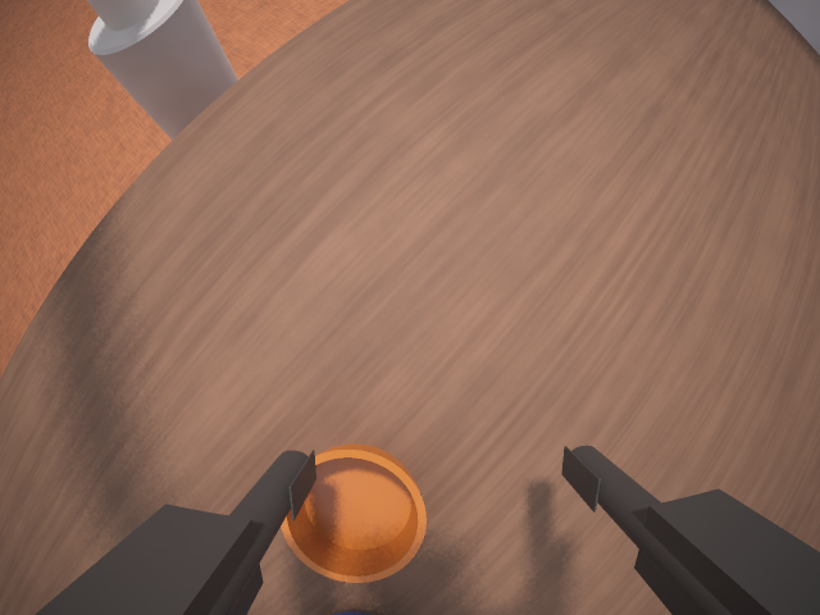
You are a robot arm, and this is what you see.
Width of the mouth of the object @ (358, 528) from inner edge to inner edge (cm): 5.4
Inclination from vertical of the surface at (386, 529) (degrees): 90
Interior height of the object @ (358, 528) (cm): 2.3
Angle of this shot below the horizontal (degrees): 81
